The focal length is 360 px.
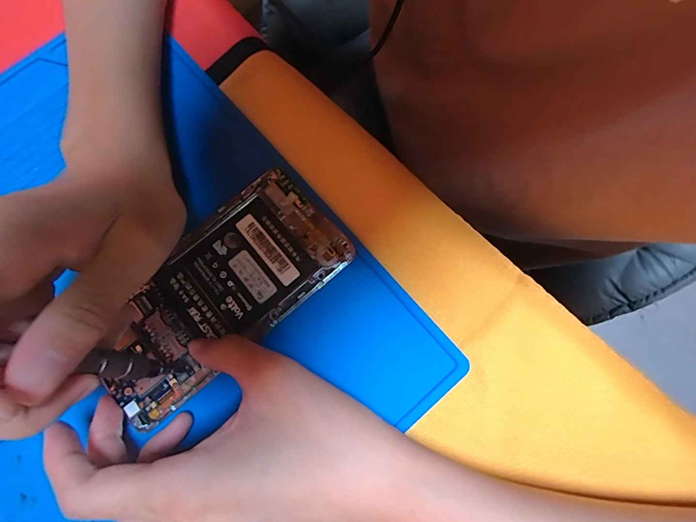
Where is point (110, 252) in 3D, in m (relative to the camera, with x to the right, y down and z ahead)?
(-0.083, -0.003, 0.126)

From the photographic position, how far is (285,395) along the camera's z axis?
148 mm

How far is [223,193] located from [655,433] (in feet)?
0.846

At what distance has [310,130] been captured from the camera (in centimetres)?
21.3

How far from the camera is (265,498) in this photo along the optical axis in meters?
0.130

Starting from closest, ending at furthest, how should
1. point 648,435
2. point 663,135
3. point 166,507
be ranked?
point 166,507
point 663,135
point 648,435

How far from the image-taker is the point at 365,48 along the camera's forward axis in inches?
23.26

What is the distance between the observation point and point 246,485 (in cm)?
12.9

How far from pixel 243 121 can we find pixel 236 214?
0.061 metres

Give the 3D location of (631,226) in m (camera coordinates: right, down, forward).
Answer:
(0.142, -0.017, 0.181)

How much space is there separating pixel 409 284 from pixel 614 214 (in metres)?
0.109

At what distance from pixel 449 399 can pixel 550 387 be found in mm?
55

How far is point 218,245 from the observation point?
199 millimetres

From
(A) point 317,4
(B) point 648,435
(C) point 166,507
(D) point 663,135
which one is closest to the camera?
(C) point 166,507

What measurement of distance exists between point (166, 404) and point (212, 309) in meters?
0.050

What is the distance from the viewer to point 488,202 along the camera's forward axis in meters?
0.283

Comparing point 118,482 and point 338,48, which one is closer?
point 118,482

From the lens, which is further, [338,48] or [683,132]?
[338,48]

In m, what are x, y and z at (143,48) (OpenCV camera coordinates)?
(-0.107, -0.111, 0.189)

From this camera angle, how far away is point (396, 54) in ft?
1.182

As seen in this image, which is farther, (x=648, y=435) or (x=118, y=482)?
(x=648, y=435)

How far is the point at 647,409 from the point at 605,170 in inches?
4.90

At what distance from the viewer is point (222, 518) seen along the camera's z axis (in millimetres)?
127
